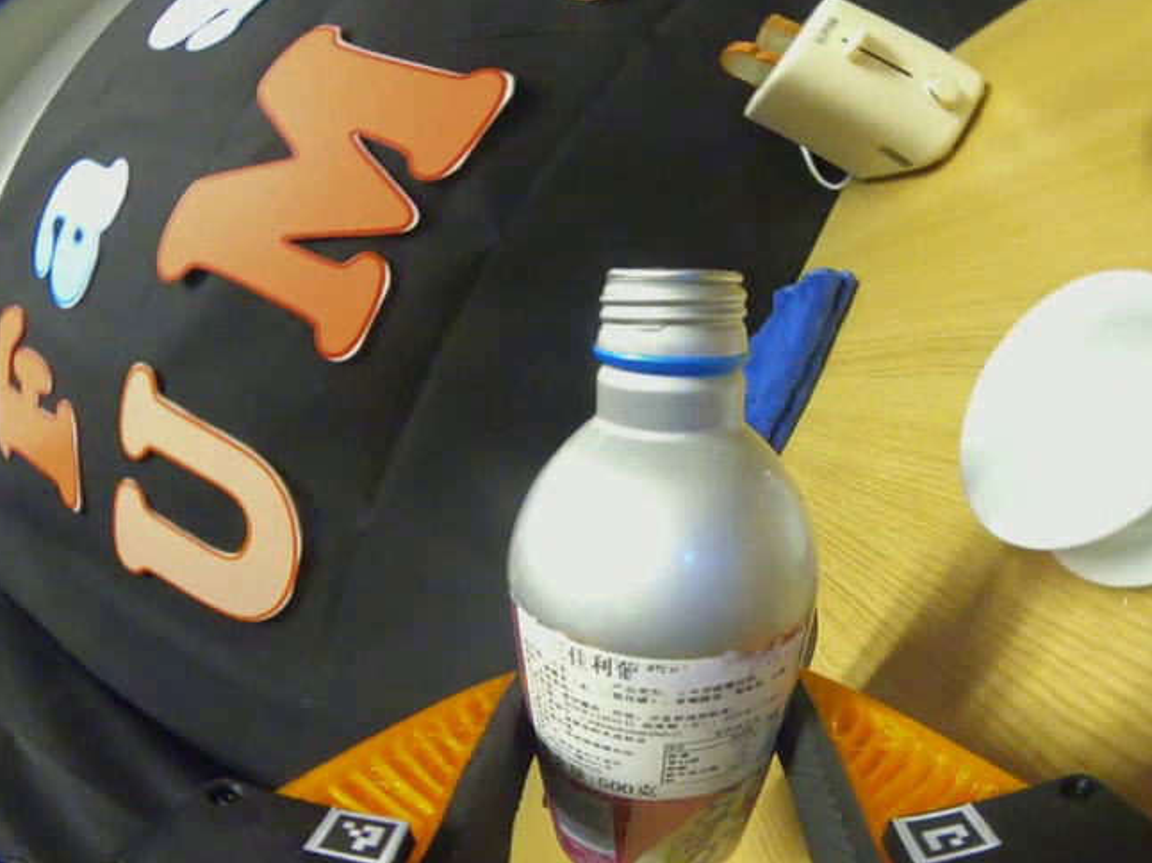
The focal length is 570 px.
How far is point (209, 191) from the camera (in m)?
0.414
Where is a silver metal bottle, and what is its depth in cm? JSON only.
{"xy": [662, 555], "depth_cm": 8.5}
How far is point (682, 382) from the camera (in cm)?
8.8
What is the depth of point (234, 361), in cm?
47.5
